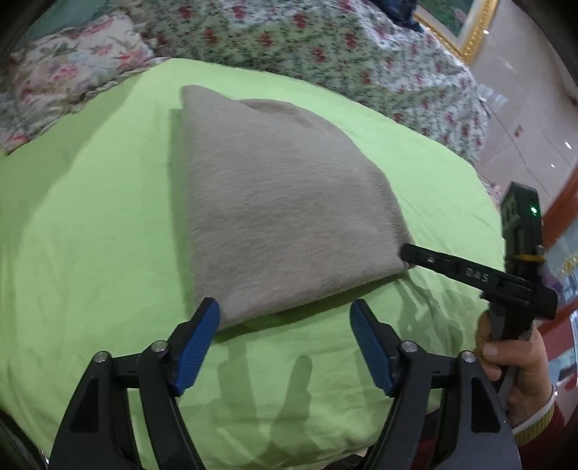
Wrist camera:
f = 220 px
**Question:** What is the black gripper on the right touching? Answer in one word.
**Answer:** Fabric

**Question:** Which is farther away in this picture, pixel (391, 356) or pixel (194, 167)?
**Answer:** pixel (194, 167)

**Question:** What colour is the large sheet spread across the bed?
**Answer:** The sheet is light green.

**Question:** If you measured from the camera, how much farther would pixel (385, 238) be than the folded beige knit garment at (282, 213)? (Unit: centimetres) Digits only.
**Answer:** 4.6

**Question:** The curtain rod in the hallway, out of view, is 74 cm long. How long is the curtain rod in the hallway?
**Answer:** The curtain rod in the hallway is 74 cm long.

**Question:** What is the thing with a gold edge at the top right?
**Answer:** A framed picture

